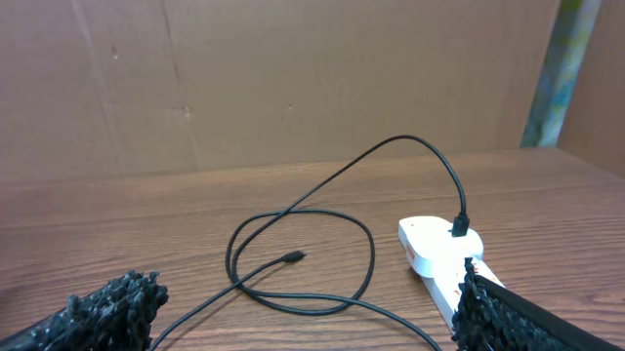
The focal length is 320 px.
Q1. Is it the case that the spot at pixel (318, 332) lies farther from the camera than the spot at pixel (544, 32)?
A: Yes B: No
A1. B

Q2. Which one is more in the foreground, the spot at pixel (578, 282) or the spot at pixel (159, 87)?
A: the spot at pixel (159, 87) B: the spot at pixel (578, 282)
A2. B

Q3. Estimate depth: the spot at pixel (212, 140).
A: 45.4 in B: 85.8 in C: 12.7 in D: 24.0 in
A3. D

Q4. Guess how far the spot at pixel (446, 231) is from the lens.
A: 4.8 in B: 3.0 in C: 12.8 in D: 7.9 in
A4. C

